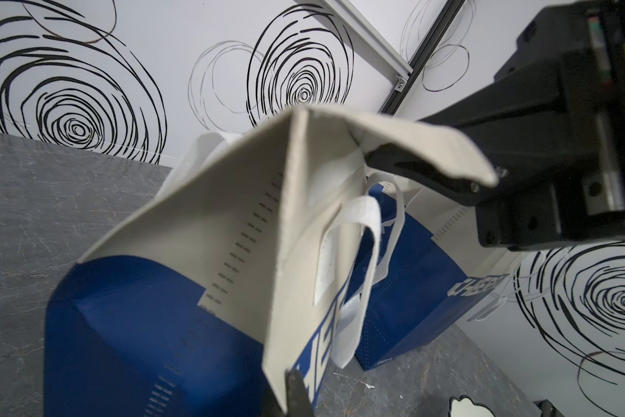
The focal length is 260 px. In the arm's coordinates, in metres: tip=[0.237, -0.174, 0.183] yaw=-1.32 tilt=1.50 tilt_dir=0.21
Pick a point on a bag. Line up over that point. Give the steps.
Bag: at (444, 271)
Going straight down, the gripper lands at: (283, 381)
Error right in the image ≈ 0.220 m
Error up in the image ≈ 0.188 m
Image right, in the arm's axes = (cos(yaw), sin(yaw)) = (cos(-1.32), sin(-1.32)) = (0.248, -0.969)
Image up, in the arm's axes = (-sin(yaw), cos(yaw)) = (0.969, 0.248)
Move = error right × image right + error up × image up = 0.220 × (0.248, -0.969) + 0.188 × (0.969, 0.248) = (0.237, -0.167) m
Goal = tip + move = (0.237, -0.174) + (0.237, -0.167) = (0.474, -0.341) m
Length of the move = √(0.237² + (-0.167)²) = 0.290 m
Lined up already (within 0.02 m)? 0.290 ≥ 0.02, so no
